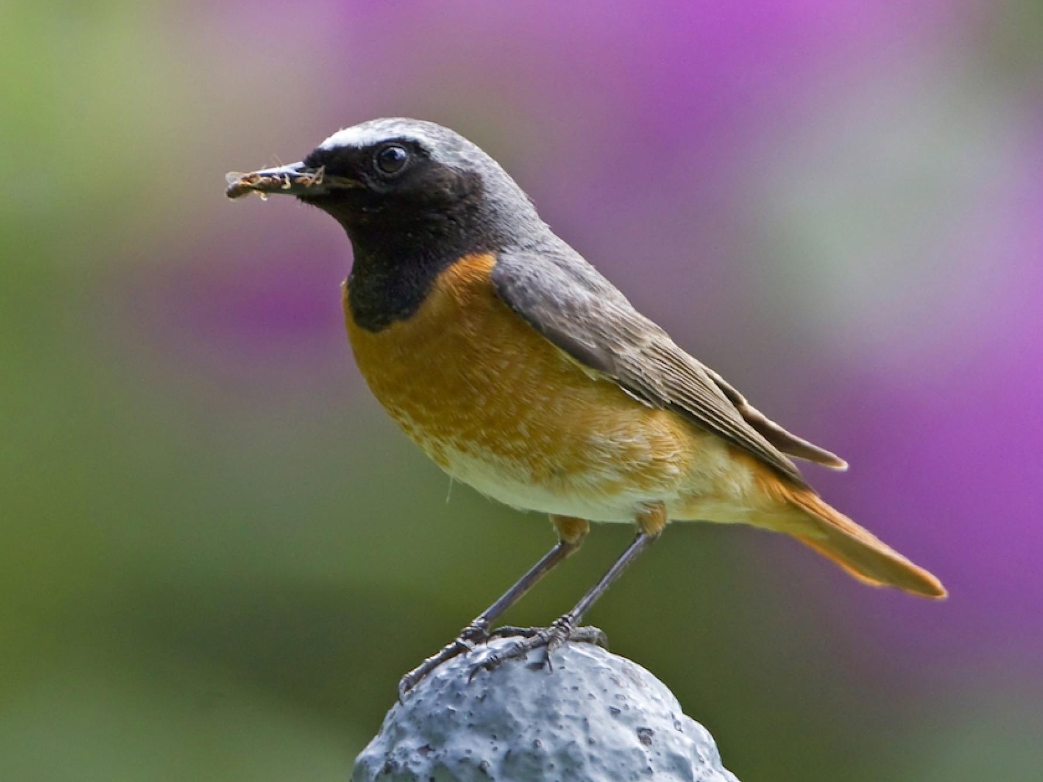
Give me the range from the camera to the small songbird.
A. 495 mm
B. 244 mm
A

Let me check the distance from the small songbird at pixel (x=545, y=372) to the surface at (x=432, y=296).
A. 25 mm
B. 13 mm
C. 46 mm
A

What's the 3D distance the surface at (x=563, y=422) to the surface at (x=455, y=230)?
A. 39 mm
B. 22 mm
A

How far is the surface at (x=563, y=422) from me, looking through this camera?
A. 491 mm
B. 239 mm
A

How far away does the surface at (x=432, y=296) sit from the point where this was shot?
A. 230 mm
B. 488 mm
B

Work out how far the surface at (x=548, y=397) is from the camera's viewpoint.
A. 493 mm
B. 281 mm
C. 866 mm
A

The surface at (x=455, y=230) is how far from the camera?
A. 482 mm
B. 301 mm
A

